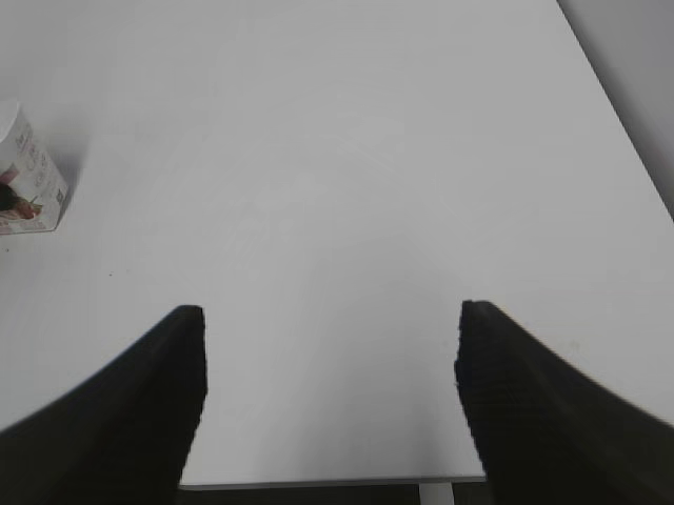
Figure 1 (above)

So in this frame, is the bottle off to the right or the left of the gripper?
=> left
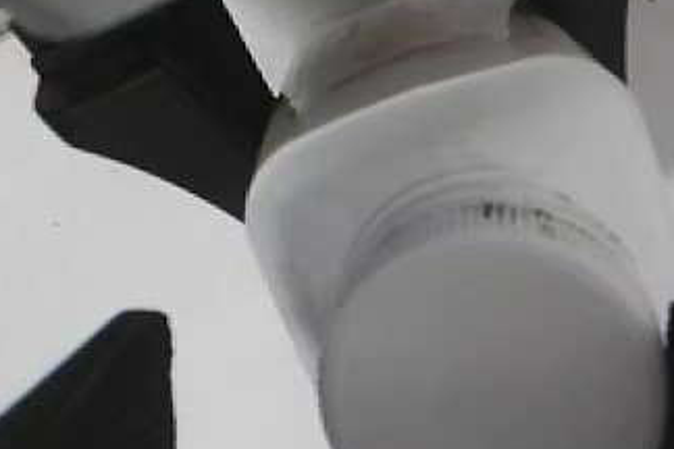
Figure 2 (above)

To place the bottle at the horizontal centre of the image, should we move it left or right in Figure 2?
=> left
